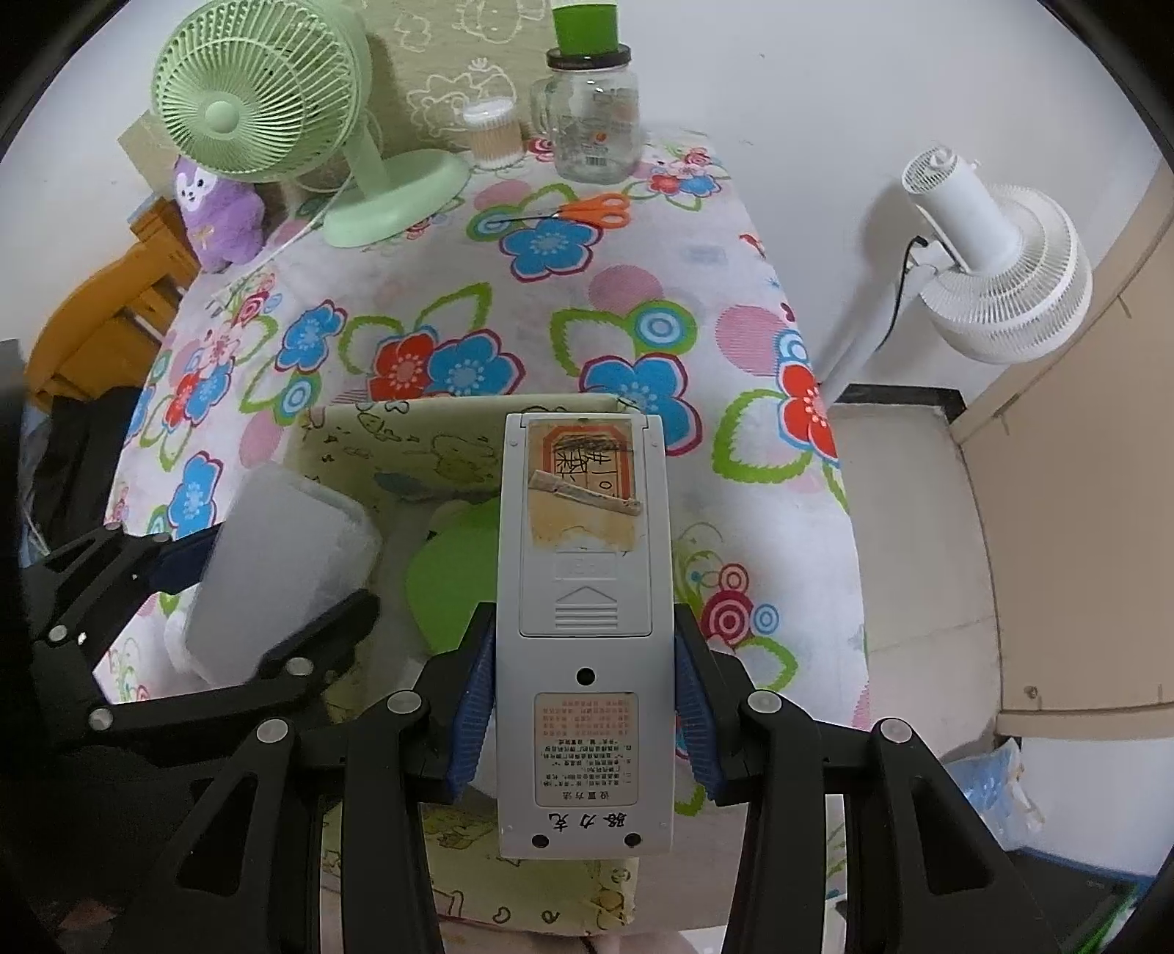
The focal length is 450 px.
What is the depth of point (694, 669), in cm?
9.1
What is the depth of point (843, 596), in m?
0.224
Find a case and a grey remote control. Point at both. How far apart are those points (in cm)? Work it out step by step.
Case: at (279, 565), depth ≈ 12.5 cm
Grey remote control: at (583, 588), depth ≈ 10.8 cm
Gap in the image plane ≈ 10.1 cm
Depth gap = 12.5 − 10.8 = 1.7 cm
Distance = √(gap in the image plane² + depth gap²) = √(10.1² + 1.7²) = 10.2 cm
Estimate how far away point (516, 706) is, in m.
0.100
